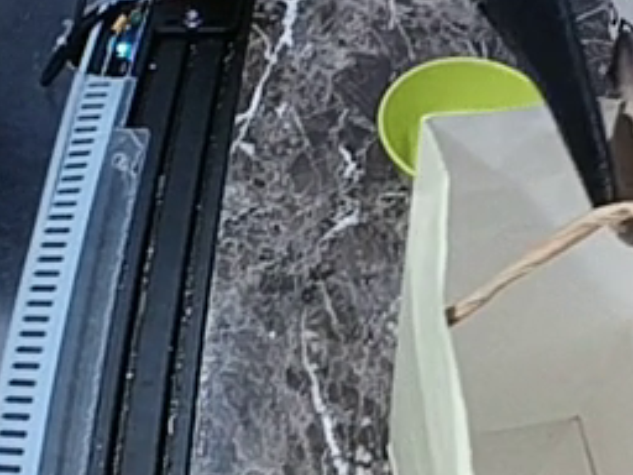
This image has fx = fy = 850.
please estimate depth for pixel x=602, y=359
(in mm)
416 millimetres
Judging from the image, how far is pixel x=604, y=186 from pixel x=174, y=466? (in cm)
34.5 centimetres
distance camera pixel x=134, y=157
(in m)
0.579 metres
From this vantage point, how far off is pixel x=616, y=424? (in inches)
17.3 inches
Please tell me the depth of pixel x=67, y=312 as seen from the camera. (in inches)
20.3 inches
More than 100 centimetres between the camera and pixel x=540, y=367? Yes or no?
No
